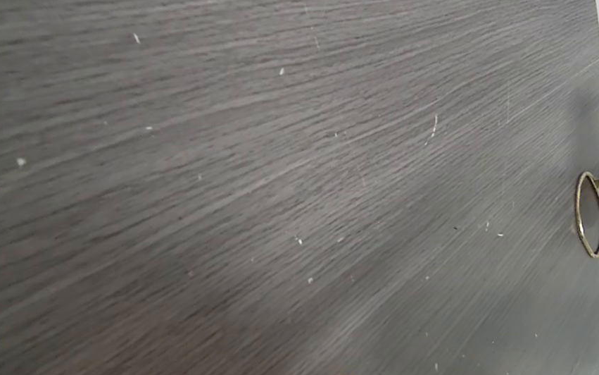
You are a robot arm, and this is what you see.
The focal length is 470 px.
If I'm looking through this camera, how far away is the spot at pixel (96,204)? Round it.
12 centimeters.
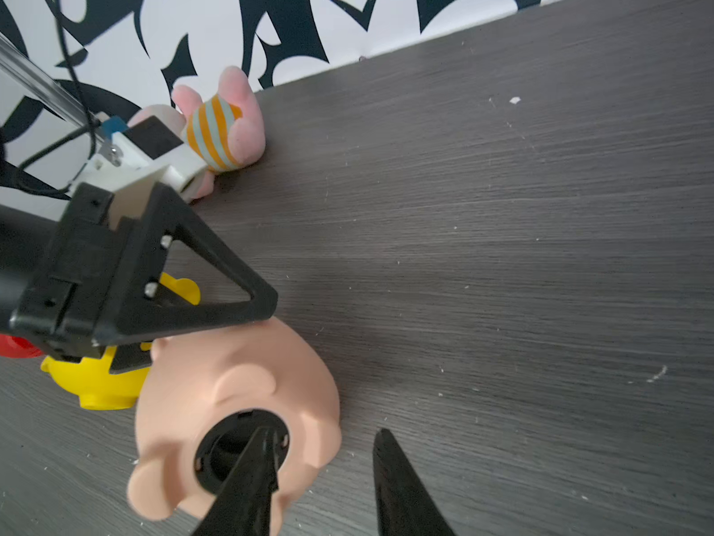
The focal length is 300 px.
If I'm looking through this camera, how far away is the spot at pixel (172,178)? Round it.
18 centimeters.
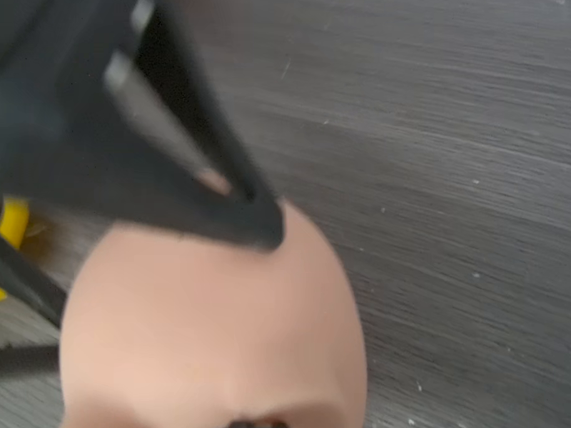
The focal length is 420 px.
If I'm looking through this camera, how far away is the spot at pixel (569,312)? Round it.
20 centimeters.
